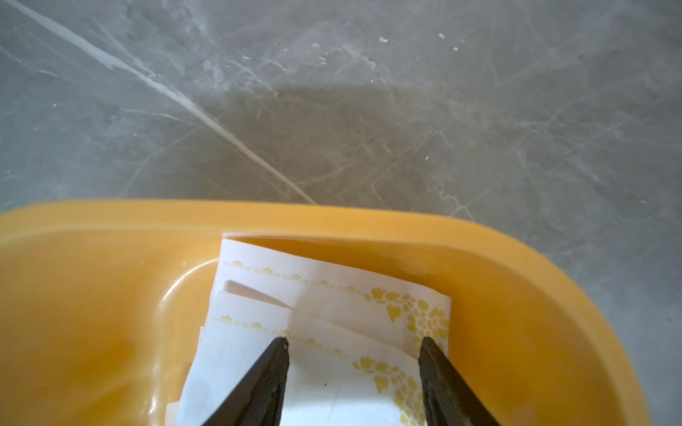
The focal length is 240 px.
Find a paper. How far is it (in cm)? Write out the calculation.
Location: (391, 309)
Endpoints: (218, 262), (448, 330)
Apparent size = √((448 − 218)² + (330 − 262)²) = 240 px
Real size ≈ 9.0 cm
Depth = focal length × real size / apparent size = 240 × 9.0 / 240 = 9.0 cm
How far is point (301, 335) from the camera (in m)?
0.090
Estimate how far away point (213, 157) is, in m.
0.118
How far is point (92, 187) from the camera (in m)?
0.115
